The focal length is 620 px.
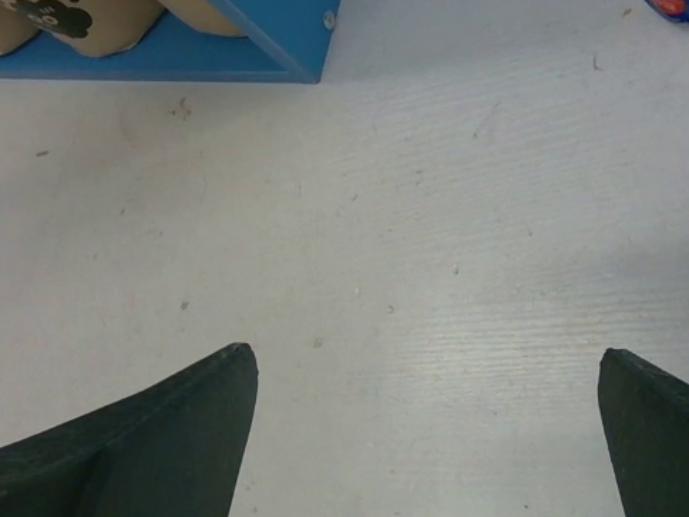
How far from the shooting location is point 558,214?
27.2 centimetres

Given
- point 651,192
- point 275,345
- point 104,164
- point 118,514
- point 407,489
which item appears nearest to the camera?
point 118,514

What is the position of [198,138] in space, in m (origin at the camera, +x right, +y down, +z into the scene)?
(-0.087, -0.073, 0.398)

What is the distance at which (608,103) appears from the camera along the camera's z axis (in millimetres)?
273

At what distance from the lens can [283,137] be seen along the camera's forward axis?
1.197 ft

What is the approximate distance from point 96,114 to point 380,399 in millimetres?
293

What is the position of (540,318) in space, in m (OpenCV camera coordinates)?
(0.087, 0.026, 0.265)

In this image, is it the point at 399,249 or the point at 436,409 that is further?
the point at 399,249

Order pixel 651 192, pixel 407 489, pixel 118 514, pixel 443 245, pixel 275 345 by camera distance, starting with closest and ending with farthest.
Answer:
pixel 118 514 → pixel 651 192 → pixel 407 489 → pixel 443 245 → pixel 275 345

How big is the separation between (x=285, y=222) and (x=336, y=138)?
5.4cm

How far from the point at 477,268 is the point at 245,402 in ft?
0.55

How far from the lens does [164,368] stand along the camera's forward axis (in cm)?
36.7

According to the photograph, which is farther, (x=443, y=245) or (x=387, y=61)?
(x=387, y=61)

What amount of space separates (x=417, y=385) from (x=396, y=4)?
209 mm

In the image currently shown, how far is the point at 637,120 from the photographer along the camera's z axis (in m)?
0.26

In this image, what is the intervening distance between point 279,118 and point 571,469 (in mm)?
247

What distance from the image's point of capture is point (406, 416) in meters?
0.29

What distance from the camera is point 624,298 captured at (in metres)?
0.25

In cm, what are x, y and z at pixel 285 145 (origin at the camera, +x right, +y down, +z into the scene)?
(-3.2, -6.4, 36.2)

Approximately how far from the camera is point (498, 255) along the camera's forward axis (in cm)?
28.2

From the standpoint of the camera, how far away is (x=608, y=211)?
0.26m

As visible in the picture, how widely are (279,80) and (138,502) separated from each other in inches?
12.22

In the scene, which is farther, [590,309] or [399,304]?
[399,304]
